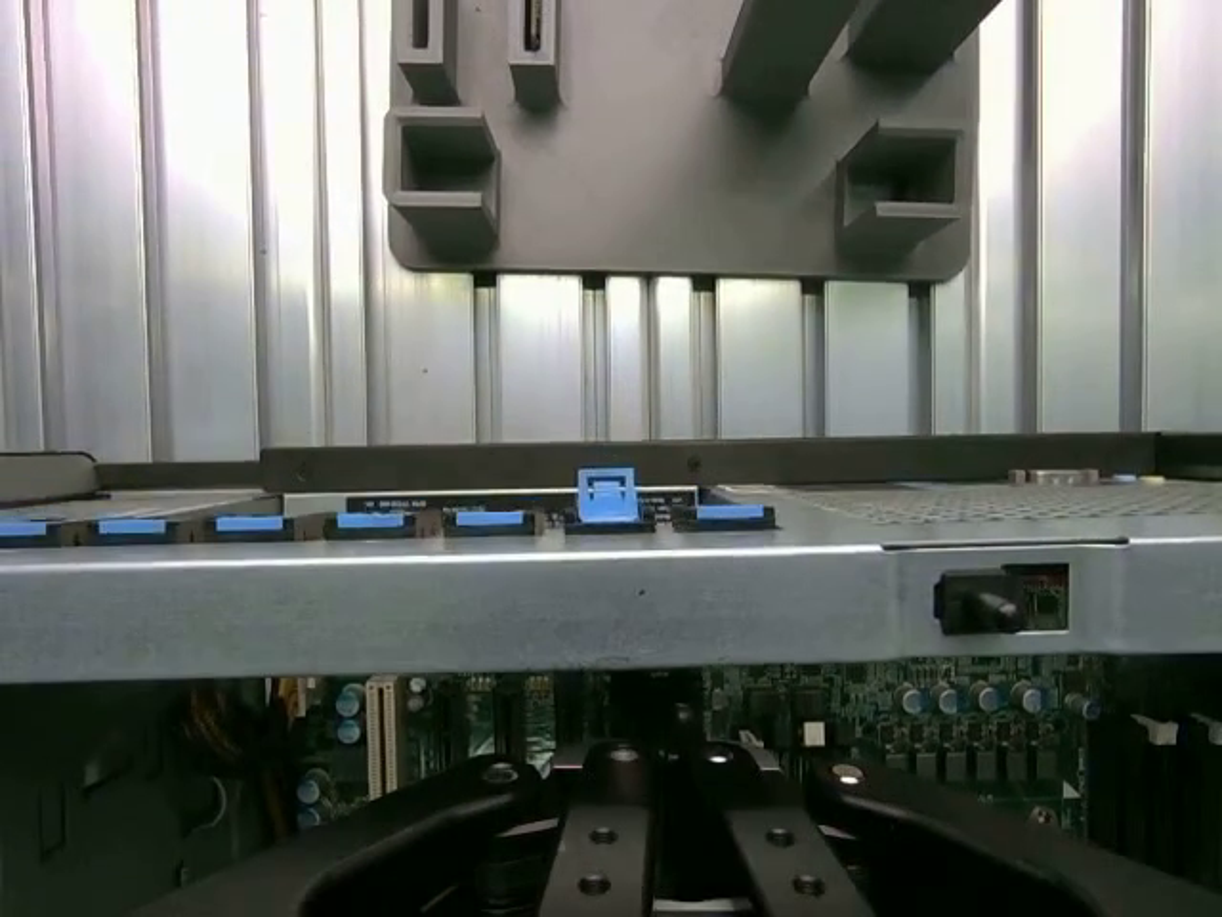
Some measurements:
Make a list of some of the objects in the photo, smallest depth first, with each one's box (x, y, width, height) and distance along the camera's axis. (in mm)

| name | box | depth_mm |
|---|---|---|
| open metal computer chassis | [0, 434, 1222, 248] | 117 |
| blue plastic clip | [214, 516, 70, 17] | 126 |
| blue plastic clip | [97, 518, 71, 19] | 126 |
| blue plastic clip | [336, 512, 69, 17] | 127 |
| blue plastic clip | [454, 510, 71, 17] | 128 |
| blue plastic clip | [695, 504, 71, 18] | 128 |
| blue plastic clip | [577, 468, 63, 55] | 140 |
| green circuit board | [294, 655, 806, 180] | 257 |

